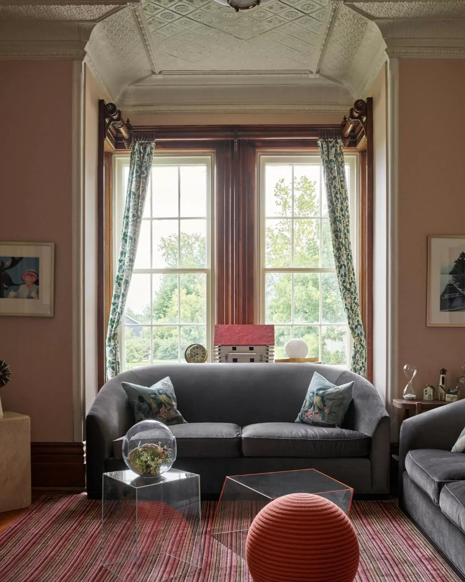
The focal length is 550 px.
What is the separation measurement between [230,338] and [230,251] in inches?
38.2

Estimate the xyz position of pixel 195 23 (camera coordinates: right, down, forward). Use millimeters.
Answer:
(-307, -2235, 4586)

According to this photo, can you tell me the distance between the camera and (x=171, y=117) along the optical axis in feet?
19.0

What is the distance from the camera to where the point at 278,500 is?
277 centimetres

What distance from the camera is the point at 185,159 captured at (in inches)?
229

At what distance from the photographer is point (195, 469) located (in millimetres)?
4164

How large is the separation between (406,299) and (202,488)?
226 cm

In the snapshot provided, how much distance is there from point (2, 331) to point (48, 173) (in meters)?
1.38

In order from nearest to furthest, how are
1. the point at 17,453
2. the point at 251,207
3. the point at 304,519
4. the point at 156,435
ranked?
the point at 304,519
the point at 156,435
the point at 17,453
the point at 251,207

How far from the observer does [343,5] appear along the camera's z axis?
433cm

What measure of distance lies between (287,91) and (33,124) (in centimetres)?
259

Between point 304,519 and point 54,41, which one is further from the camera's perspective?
point 54,41

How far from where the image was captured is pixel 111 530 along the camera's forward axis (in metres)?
3.15

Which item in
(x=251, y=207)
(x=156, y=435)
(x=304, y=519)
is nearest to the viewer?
(x=304, y=519)

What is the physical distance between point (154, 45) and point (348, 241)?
2585mm

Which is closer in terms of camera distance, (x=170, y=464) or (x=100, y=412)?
(x=170, y=464)

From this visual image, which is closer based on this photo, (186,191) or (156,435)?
(156,435)

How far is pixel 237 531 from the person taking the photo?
3162mm

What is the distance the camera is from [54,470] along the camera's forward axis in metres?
4.48

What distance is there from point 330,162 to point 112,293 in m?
2.59

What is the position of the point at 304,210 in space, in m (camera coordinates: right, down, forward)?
(0.76, -0.85, 5.80)

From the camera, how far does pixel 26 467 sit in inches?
164

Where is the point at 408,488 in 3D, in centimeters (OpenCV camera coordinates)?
(121, 136, 378)
